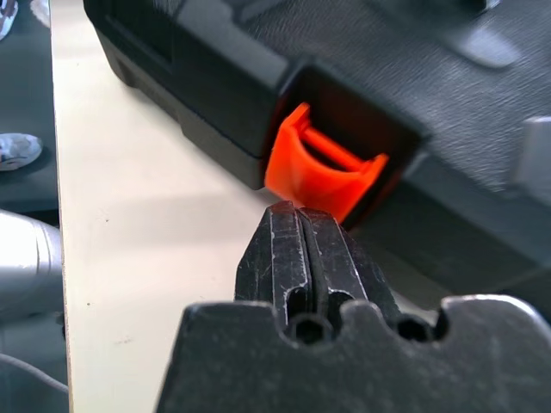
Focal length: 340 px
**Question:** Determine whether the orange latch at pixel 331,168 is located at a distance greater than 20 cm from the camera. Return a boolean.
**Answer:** false

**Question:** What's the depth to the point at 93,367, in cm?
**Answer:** Looks like 10.0 cm.

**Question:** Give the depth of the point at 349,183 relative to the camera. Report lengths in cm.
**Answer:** That's 8.2 cm.

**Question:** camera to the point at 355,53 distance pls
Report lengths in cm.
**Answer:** 9.0 cm from the camera.

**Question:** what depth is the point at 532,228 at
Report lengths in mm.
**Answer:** Somewhere near 76 mm.

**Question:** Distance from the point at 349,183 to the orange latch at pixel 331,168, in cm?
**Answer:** approx 0.9 cm

